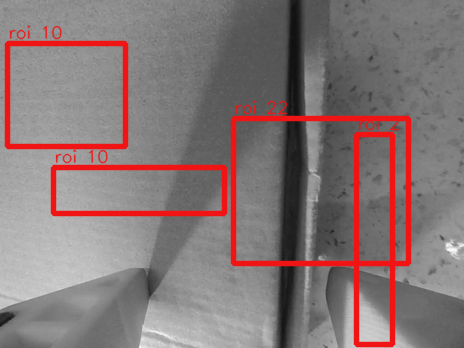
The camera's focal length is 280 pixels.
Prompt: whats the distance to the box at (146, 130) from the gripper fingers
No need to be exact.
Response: 2in.

